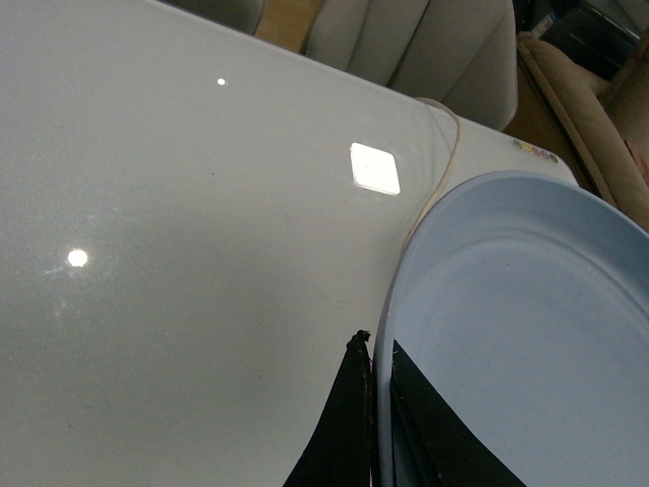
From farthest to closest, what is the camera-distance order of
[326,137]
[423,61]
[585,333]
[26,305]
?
[423,61], [326,137], [26,305], [585,333]

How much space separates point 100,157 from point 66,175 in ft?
0.12

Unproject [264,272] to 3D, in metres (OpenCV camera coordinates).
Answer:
(-0.059, 0.023, 0.395)

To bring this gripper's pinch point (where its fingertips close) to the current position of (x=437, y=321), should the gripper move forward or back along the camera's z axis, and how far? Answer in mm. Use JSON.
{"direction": "forward", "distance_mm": 30}

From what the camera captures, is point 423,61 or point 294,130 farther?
point 423,61

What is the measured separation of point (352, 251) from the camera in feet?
1.52

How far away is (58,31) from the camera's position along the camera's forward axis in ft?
1.41

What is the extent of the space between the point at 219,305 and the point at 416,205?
31.7 cm

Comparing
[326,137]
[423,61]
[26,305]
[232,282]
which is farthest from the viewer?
[423,61]

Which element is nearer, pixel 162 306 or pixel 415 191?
pixel 162 306

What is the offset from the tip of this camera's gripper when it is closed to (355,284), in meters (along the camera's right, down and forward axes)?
(0.024, 0.017, 0.338)

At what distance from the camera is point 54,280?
307 mm

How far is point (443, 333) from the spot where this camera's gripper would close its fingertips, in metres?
0.04

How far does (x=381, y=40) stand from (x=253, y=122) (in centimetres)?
42.5

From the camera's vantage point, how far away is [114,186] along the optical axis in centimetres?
36.9

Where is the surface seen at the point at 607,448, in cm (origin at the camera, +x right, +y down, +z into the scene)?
(9.5, 6.7, 13.4)

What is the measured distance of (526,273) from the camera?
0.525ft

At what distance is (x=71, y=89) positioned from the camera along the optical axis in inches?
15.79

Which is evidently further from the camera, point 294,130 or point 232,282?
point 294,130

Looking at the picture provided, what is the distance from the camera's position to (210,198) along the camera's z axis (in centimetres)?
40.9

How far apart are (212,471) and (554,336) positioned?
255 mm

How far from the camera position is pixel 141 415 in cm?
29.0

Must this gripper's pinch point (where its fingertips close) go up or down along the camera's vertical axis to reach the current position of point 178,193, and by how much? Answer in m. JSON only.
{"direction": "up", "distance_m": 0.076}

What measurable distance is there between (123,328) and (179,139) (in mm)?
214

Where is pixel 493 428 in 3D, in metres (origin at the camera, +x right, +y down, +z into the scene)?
(0.051, 0.054, 0.121)

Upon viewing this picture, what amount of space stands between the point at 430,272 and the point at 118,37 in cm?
49.8

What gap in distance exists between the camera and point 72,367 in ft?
0.94
